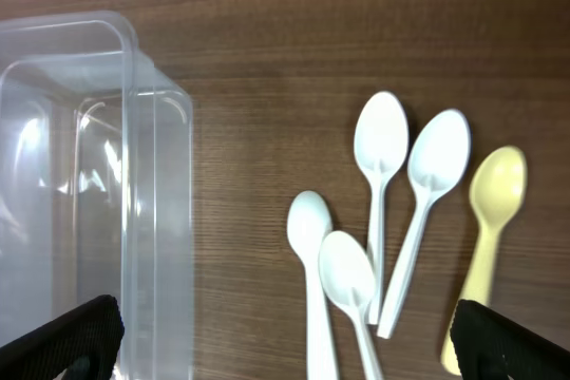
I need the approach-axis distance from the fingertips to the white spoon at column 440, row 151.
Around 16.1 cm
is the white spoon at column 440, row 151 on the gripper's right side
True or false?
True
